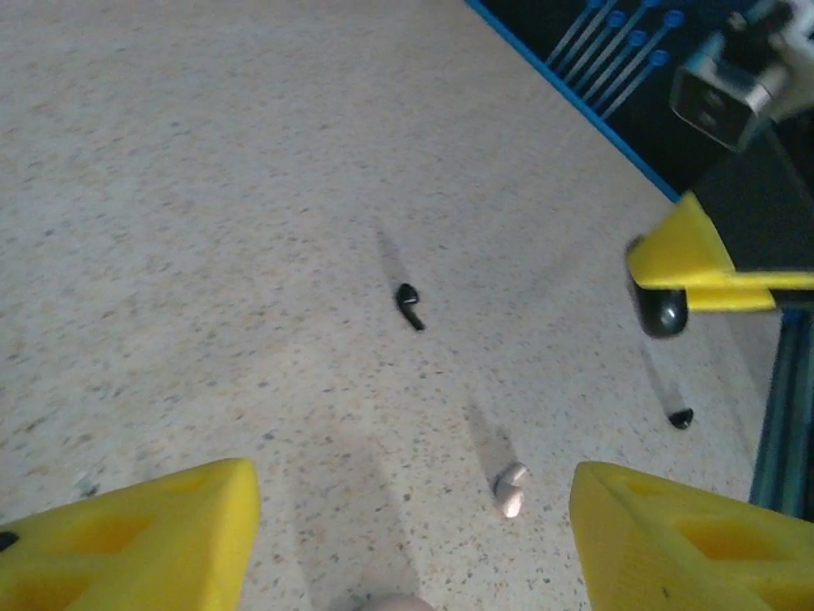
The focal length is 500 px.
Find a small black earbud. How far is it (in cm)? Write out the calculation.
Position in the image: (408, 298)
Endpoints: (404, 284), (412, 326)
Size in the image = sqrt((412 - 404)**2 + (326 - 284)**2) = 43 px
Real size ~ 2.7 cm
Distance from the camera = focal length * real size / size in the image = 500 * 2.7 / 43 = 31.4 cm
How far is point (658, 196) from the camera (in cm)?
60.2
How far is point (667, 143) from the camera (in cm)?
64.3
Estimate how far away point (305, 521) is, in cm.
21.8
